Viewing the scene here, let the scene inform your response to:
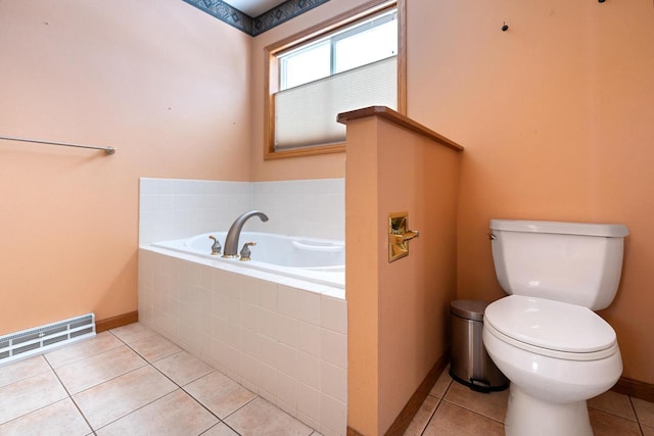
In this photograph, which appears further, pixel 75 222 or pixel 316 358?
pixel 75 222

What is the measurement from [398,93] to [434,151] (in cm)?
72

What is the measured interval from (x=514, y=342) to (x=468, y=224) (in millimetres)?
843

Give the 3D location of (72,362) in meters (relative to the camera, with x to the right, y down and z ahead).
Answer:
(-1.30, 0.74, 1.55)

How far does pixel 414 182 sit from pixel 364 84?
124 cm

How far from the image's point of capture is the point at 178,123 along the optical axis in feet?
7.45

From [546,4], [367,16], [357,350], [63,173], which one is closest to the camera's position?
[357,350]

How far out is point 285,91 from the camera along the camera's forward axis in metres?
2.60

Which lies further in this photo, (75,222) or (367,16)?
(367,16)

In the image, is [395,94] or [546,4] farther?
[395,94]

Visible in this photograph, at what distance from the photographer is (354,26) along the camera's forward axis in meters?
2.20

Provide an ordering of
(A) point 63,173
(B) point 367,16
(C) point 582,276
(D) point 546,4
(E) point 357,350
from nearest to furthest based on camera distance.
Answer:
(E) point 357,350
(C) point 582,276
(D) point 546,4
(A) point 63,173
(B) point 367,16

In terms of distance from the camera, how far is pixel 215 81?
2.50m

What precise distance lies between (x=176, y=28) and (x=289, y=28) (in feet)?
2.81

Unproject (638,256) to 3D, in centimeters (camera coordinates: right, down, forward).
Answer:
(131, 16, 128)

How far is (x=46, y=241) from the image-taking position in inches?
66.7

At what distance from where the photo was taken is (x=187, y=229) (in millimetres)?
2340

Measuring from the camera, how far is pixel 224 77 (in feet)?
8.41

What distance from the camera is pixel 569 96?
1407 millimetres

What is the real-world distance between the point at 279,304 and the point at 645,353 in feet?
5.10

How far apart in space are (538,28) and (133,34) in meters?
2.38

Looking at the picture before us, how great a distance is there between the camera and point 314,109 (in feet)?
7.95

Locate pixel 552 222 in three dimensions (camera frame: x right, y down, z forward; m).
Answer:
(1.00, 0.02, 1.35)
